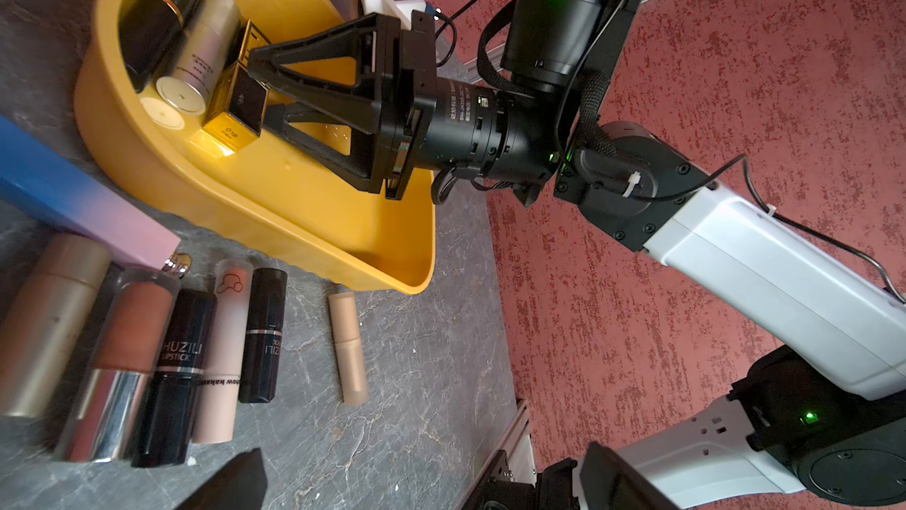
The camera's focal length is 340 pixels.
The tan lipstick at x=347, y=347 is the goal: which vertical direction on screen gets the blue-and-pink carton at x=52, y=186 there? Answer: Down.
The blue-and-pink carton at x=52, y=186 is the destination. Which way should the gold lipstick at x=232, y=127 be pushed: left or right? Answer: Left.
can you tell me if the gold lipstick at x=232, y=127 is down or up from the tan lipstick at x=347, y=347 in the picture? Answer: Up.
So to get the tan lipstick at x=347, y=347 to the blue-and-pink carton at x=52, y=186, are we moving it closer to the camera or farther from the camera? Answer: Closer.
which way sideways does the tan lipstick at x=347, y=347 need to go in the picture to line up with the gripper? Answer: Right.
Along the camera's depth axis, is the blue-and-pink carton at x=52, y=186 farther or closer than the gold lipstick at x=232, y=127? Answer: Closer.
